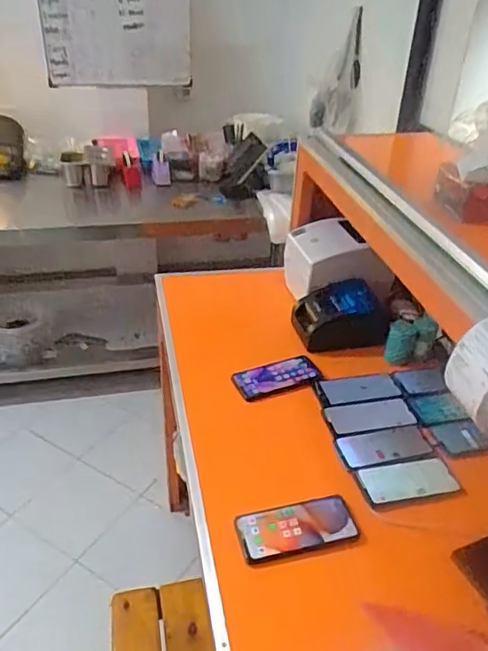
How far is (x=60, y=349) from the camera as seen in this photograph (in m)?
2.275

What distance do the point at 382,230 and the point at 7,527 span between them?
4.957 ft

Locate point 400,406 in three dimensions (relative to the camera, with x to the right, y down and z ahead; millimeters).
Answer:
(288, 150, 1020)

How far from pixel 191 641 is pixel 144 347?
133.2 centimetres

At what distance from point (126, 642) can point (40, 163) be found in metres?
1.880

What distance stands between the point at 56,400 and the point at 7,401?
7.21 inches

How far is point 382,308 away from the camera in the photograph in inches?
46.95

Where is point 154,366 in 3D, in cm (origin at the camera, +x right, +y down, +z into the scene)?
(-36.1, 16.5, 224.7)

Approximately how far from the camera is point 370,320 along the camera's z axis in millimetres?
1171

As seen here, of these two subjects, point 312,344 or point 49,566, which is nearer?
point 312,344

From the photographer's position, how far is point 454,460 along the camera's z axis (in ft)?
3.012

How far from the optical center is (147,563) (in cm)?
173.4

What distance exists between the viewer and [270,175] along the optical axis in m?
1.906

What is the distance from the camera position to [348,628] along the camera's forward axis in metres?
1.087

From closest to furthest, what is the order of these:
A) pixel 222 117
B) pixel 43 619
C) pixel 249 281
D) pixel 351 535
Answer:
pixel 351 535 < pixel 249 281 < pixel 43 619 < pixel 222 117

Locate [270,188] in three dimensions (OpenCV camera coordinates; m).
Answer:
(0.094, -0.476, 1.959)

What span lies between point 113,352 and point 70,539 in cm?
75.7

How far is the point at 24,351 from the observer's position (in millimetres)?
2138

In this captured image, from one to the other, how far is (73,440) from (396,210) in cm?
154.3

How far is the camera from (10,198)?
2.381 meters

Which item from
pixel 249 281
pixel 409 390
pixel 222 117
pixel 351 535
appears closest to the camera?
pixel 351 535

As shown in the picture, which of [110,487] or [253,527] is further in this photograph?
[110,487]

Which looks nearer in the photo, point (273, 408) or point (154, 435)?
point (273, 408)
